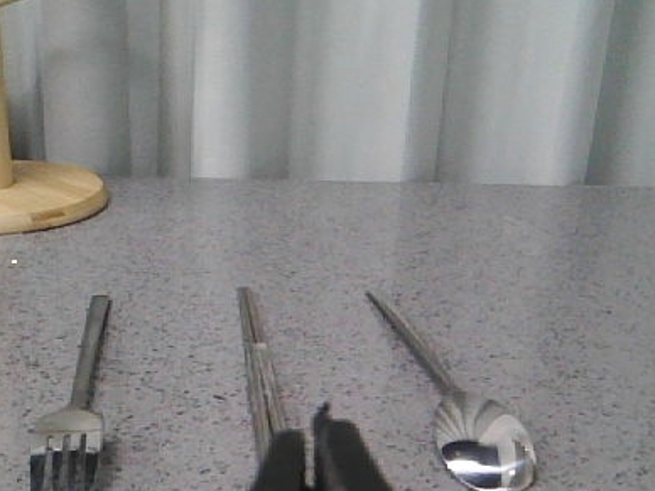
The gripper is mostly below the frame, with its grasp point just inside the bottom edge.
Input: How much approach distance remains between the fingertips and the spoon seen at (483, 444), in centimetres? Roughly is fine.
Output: 17 centimetres
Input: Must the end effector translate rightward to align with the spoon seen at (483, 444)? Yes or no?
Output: Yes
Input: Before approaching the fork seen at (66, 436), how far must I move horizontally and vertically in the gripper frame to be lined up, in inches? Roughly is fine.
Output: Left by 3 inches; down by 4 inches
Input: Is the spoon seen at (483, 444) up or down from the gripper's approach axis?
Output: Down
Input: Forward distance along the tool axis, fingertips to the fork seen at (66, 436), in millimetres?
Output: 155 millimetres
